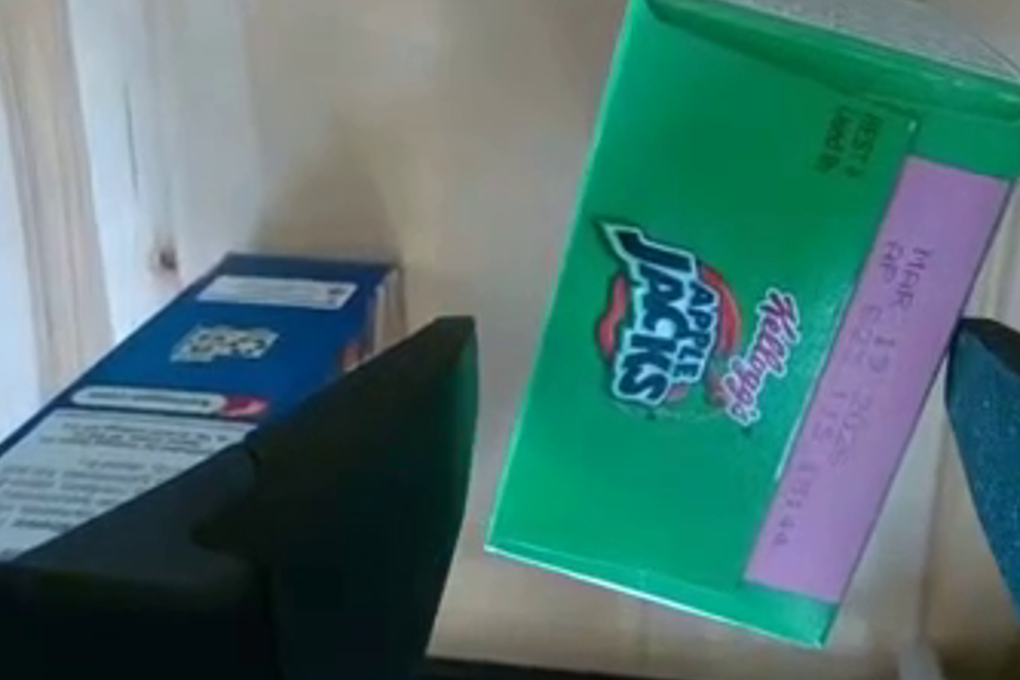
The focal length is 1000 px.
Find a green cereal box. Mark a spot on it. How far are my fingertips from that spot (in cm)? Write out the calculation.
Where the fingertips would meet: pixel (729, 370), depth ≈ 11.0 cm
Green cereal box: pixel (761, 292), depth ≈ 10.9 cm
Forward = object depth - fingertip depth = 10.9 - 11.0 = -0.1 cm
Right of the fingertips ≈ 0.3 cm
Down from the fingertips ≈ -0.9 cm
Straight-line distance = √(forward² + right² + down²) = √((-0.1)² + 0.3² + (-0.9)²) = 1.0 cm
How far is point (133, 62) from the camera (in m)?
0.23
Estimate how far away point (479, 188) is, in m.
0.23
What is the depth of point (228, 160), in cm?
23.9
